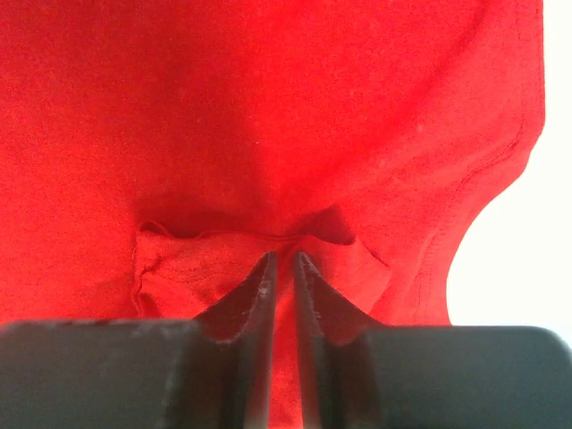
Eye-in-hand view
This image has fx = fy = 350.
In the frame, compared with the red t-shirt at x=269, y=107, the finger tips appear lower.
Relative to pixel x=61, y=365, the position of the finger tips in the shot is higher.
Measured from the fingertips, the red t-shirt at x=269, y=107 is 0.063 m away.
